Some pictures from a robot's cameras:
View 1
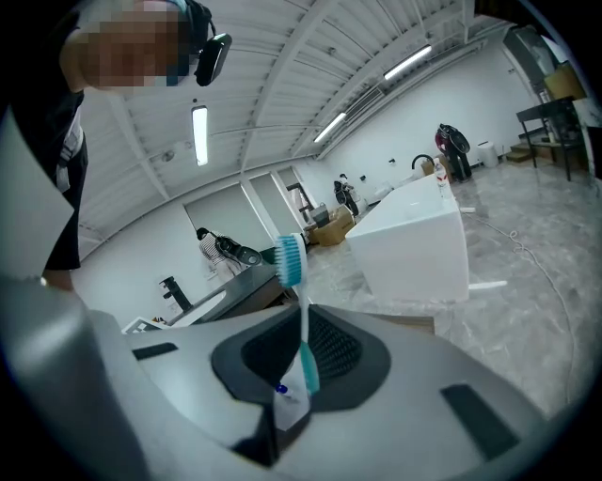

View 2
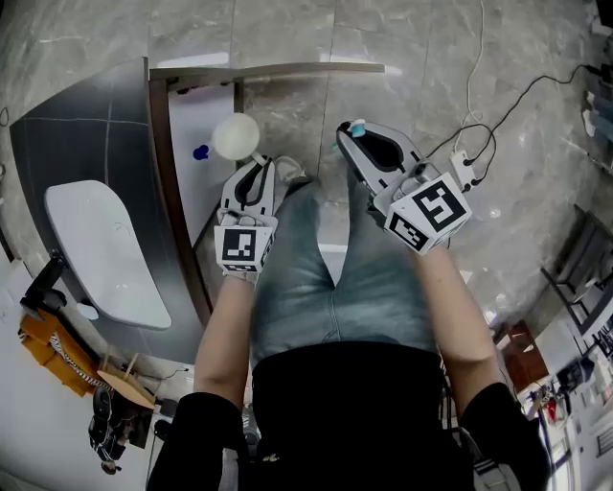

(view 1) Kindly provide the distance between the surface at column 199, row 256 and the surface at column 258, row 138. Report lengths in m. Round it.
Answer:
2.9 metres
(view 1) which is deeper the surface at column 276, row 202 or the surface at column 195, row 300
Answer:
The surface at column 276, row 202
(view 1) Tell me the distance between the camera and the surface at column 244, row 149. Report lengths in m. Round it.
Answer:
2.7 metres
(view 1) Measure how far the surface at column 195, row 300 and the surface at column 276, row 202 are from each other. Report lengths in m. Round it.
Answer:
3.2 metres
